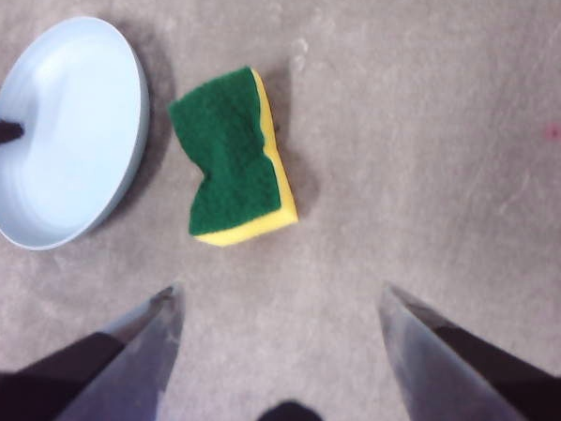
Operator: How far from the camera would you say the plate near [68, 128] is?
Robot: Roughly 38.4 cm.
Operator: In this picture, how far from the camera is the sponge near [230, 157]?
Robot: About 26.0 cm from the camera.
Operator: Between point [96, 200] and point [215, 240], what's closest to the camera?
Robot: Point [215, 240] is nearer.
